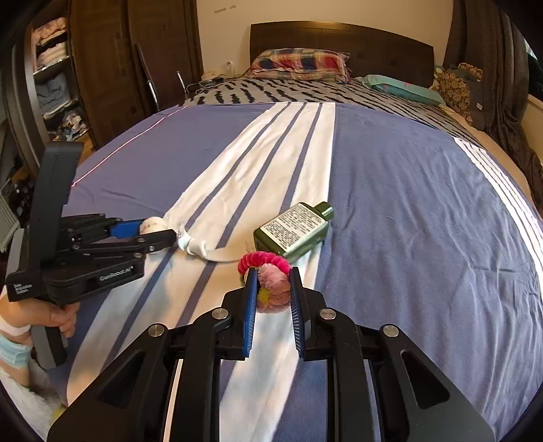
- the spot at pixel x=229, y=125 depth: 18.5 inches
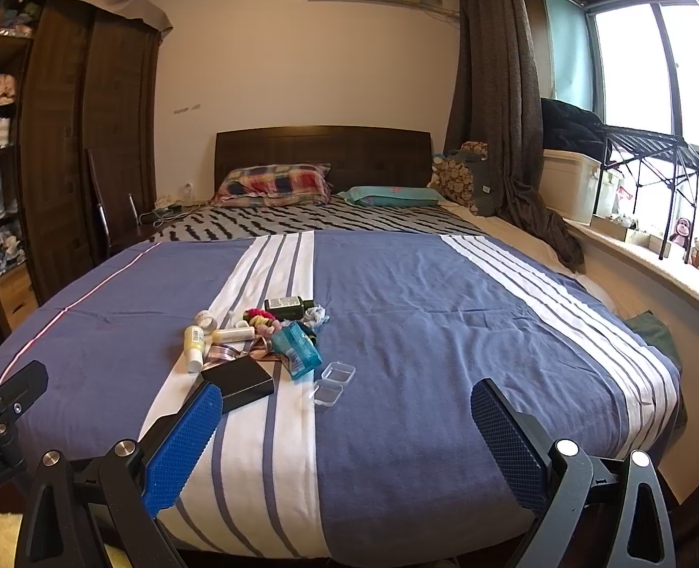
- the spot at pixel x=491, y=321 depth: 19.9 inches
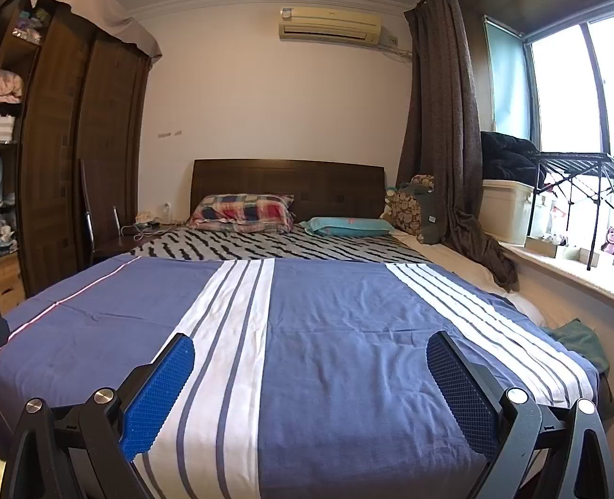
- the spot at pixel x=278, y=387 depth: 15.2 inches
